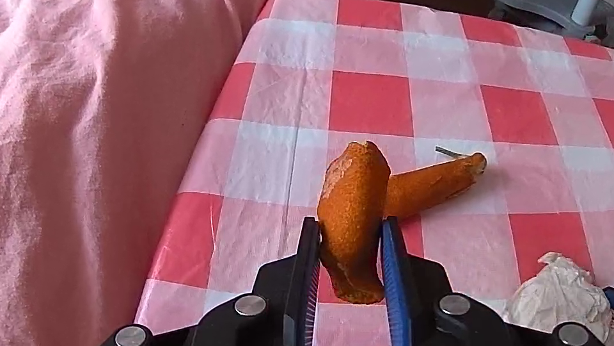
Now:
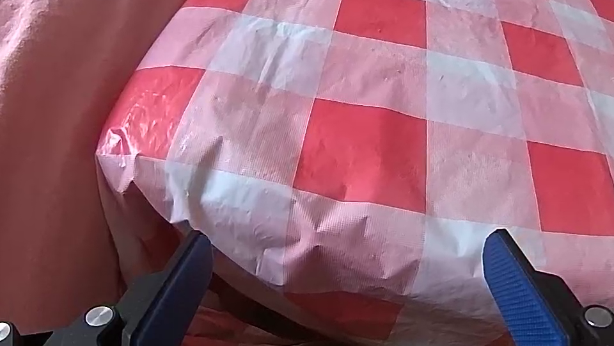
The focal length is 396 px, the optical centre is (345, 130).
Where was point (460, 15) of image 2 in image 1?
out of view
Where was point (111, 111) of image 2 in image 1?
out of view
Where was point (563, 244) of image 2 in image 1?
out of view
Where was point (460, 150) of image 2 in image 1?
out of view
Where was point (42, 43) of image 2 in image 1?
out of view
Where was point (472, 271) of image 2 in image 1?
out of view
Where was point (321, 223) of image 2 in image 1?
out of view
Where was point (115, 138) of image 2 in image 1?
out of view
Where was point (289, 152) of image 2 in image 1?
out of view
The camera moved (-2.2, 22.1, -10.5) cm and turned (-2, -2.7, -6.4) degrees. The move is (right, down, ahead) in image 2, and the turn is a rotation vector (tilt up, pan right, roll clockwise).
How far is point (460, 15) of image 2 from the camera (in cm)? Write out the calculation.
Match in image 1: out of view, so can't triangulate
Depth by eye ≈ 25.6 cm
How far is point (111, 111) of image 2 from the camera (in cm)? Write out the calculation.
Match in image 1: out of view, so can't triangulate
Depth by eye ≈ 17.8 cm
